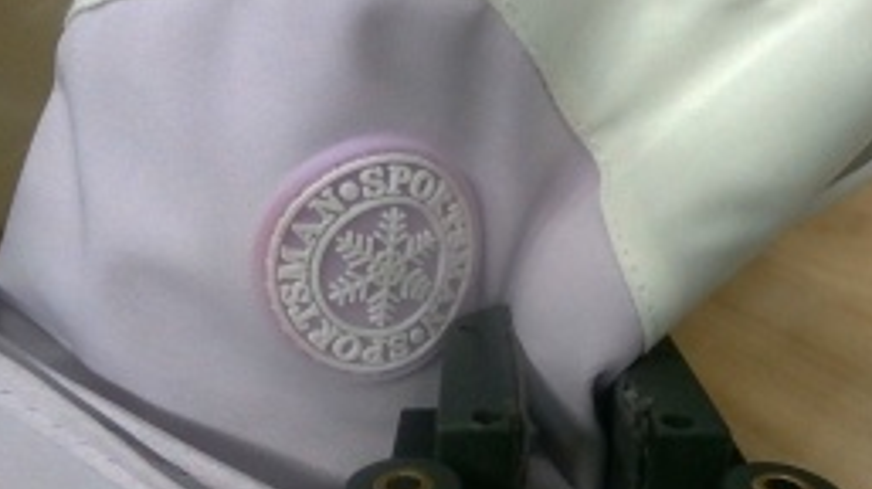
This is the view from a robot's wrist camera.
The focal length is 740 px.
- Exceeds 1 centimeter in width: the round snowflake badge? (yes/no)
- Yes
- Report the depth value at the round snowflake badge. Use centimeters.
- Approximately 9.0 centimeters.
